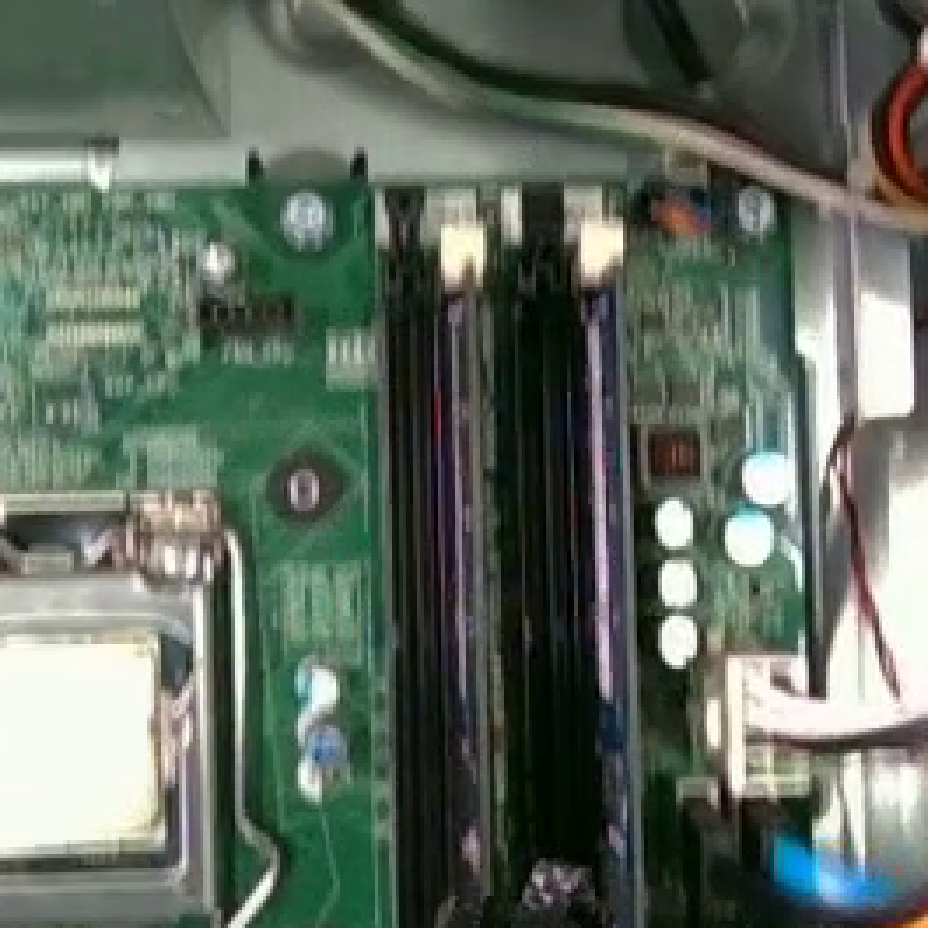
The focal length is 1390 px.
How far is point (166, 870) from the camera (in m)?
0.214
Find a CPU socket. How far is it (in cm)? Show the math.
Position in the image: (64, 604)
Opposite edges: (64, 495), (64, 926)
Apparent span = 926 − 495 = 431 px
Real span ≈ 6.6 cm
Depth = focal length × real span / apparent span = 1390 × 6.6 / 431 = 21.3 cm
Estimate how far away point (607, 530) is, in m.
0.204
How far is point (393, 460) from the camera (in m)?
0.221
